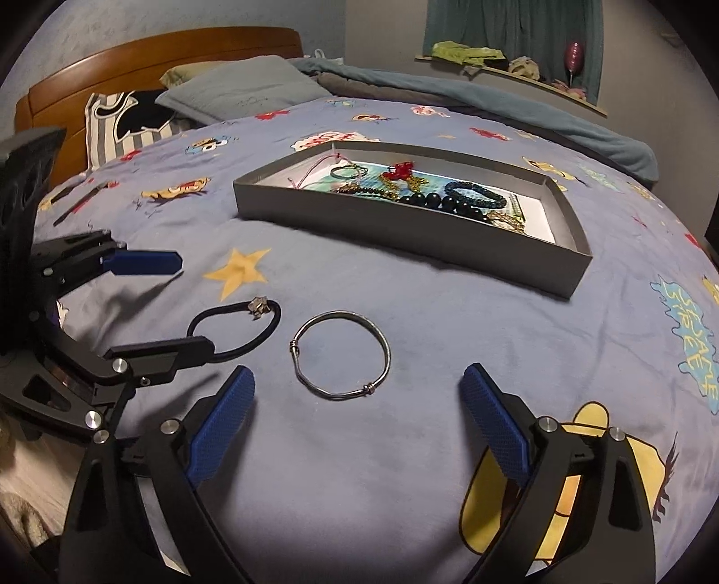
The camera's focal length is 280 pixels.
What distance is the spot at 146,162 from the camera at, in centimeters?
I'd say 47.9 cm.
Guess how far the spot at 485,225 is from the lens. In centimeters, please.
Close to 14.8 cm.
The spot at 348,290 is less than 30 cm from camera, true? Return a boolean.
True
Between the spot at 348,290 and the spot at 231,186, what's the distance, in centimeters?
25.8 cm
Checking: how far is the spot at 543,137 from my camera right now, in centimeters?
About 78.3 cm.
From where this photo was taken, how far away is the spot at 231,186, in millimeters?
It's roughly 313 mm from the lens.
